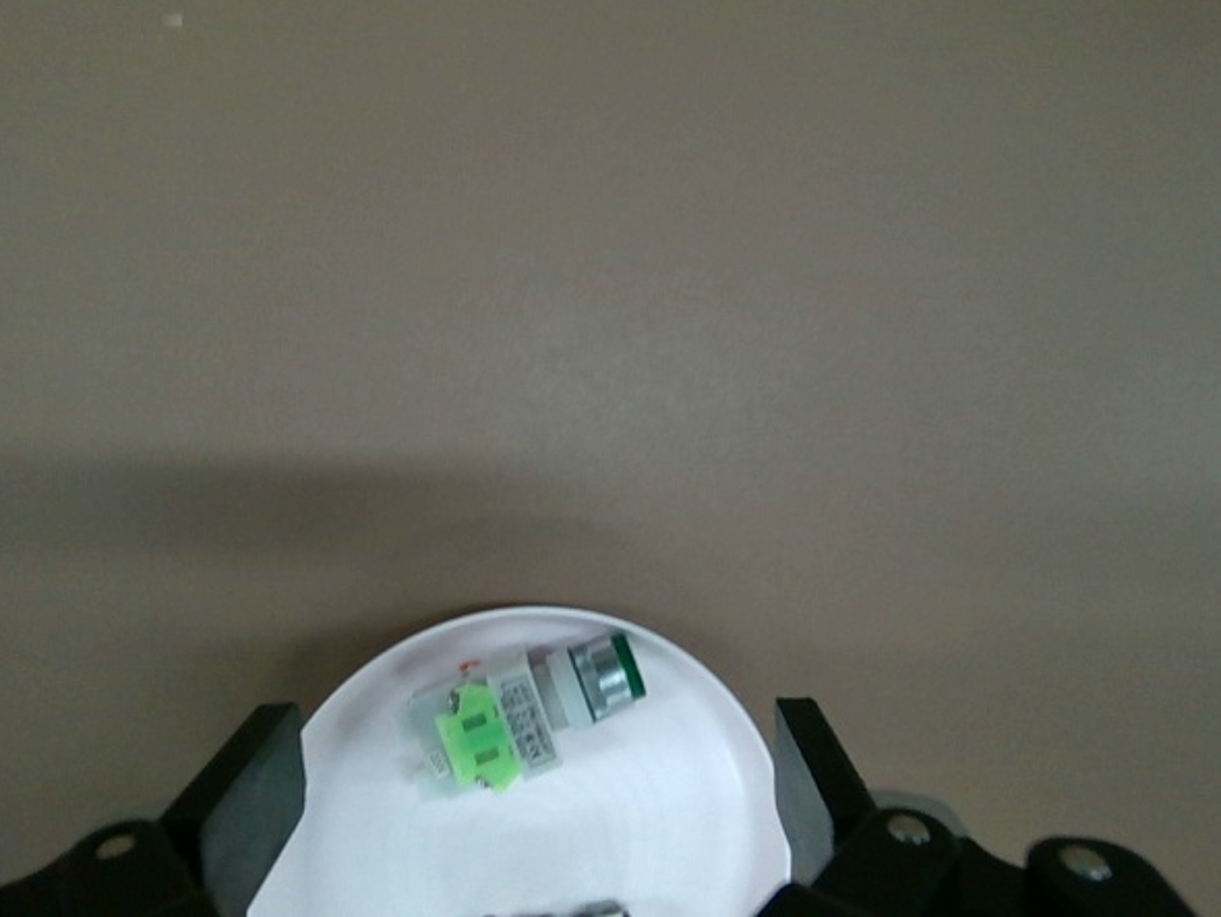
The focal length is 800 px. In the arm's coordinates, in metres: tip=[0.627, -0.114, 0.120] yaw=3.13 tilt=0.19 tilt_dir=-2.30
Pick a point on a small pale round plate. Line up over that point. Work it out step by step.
Small pale round plate: at (657, 822)
Where the gripper would land: (515, 608)
Gap right in the image ≈ 0.050 m
Gap up in the image ≈ -0.083 m
Image right, in the arm's axes = (cos(yaw), sin(yaw)) = (cos(3.13), sin(3.13)) = (-1.000, 0.012)
Image up, in the arm's axes = (-sin(yaw), cos(yaw)) = (-0.012, -1.000)
Move = gap right · image right + gap up · image up = 0.050 · (-1.000, 0.012) + (-0.083) · (-0.012, -1.000) = (-0.049, 0.084) m
Goal = tip + move = (0.627, -0.114) + (-0.049, 0.084) = (0.578, -0.030) m
Distance to move = √((-0.049)² + 0.084²) = 0.097 m
Lined up to begin with (within 0.02 m)? 0.097 ≥ 0.02, so no
